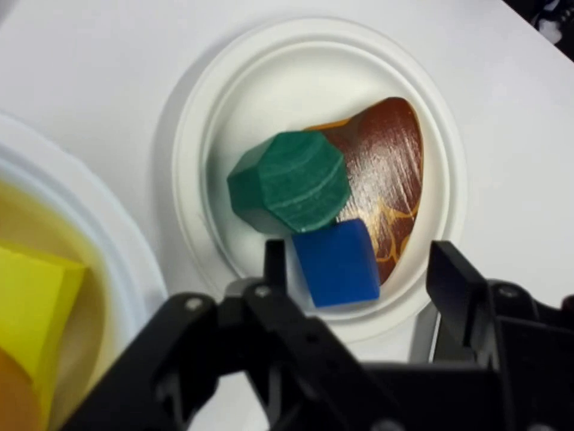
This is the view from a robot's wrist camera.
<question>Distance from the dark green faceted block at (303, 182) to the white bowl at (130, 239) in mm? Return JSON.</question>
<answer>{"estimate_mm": 70}</answer>
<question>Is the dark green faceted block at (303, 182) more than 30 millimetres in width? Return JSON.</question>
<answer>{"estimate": true}</answer>
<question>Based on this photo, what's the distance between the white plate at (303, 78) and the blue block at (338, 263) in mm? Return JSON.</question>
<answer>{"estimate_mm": 88}</answer>
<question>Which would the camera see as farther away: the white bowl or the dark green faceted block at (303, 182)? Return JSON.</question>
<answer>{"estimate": "dark green faceted block"}</answer>
